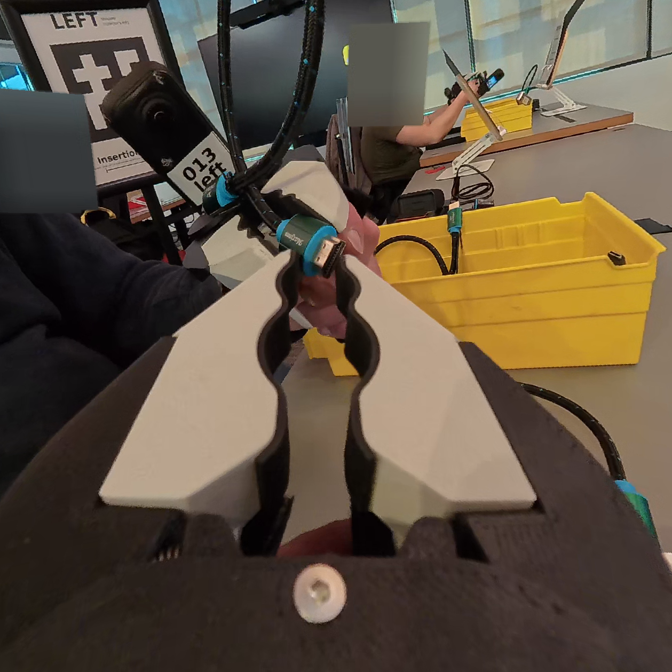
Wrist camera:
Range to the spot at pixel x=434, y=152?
Approximately 182.0 cm.
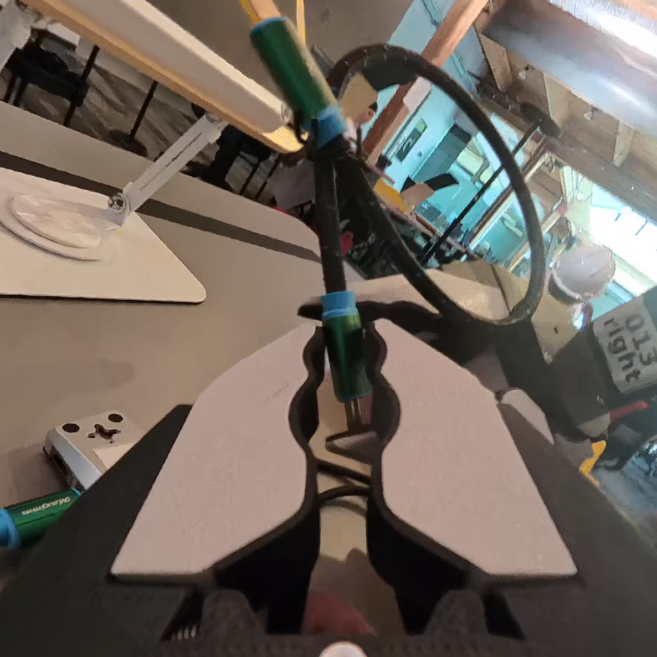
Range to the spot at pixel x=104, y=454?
Approximately 20.4 cm.
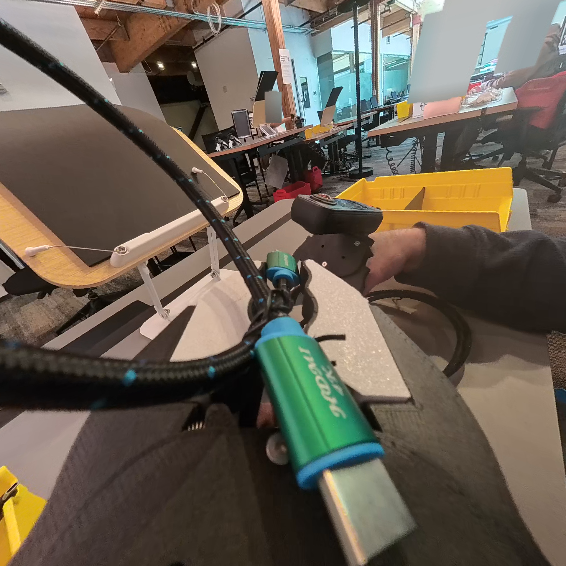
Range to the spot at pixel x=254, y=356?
Approximately 7.2 cm.
